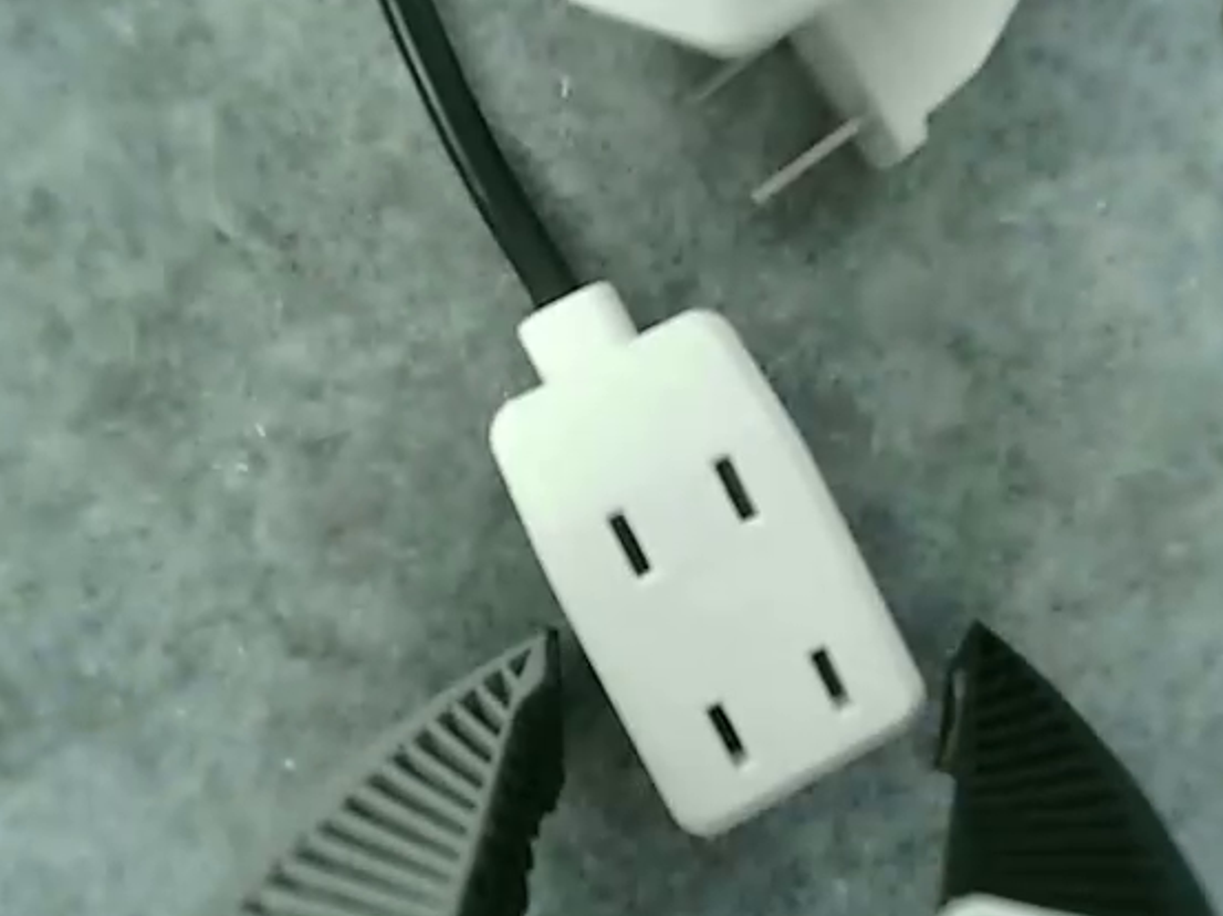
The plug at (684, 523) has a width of 2.4 centimetres.
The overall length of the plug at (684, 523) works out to 4.5 centimetres.
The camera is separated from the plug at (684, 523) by 8.2 centimetres.
